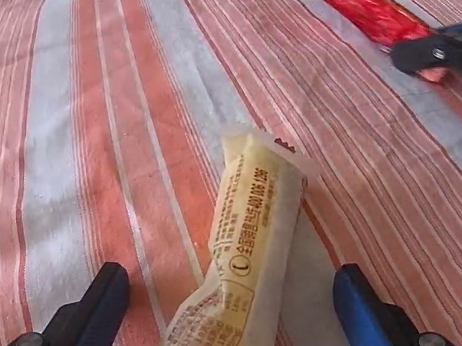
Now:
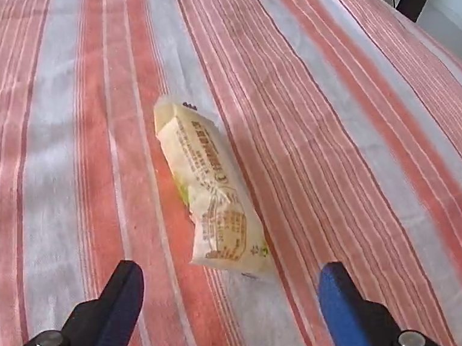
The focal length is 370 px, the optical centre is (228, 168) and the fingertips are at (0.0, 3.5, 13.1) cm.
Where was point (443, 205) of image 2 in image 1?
out of view
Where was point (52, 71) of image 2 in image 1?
[45, 126]
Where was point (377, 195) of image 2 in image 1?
out of view
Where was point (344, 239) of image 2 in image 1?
[452, 282]
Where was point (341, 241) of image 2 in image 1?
[449, 285]
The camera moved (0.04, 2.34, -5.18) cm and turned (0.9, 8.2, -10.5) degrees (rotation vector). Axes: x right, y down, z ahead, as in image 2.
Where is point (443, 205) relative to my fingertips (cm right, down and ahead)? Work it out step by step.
In image 1: out of view, so can't triangulate
Estimated depth ≈ 21.5 cm
Right of the camera ≈ 14.2 cm
Down from the camera ≈ 2.5 cm
Offset = (right, down, depth) - fingertips = (14.2, 2.5, 21.5) - (0.0, 3.5, 13.1) = (14.2, -1.0, 8.4) cm
Between the fingers? no
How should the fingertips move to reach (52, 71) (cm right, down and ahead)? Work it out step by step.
In image 1: (45, 126)
Lens distortion: too large to triangulate
Estimated depth ≈ 20.5 cm
Right of the camera ≈ -10.9 cm
Down from the camera ≈ -6.0 cm
Offset = (right, down, depth) - fingertips = (-10.9, -6.0, 20.5) - (0.0, 3.5, 13.1) = (-10.9, -9.5, 7.4) cm
Between the fingers? no
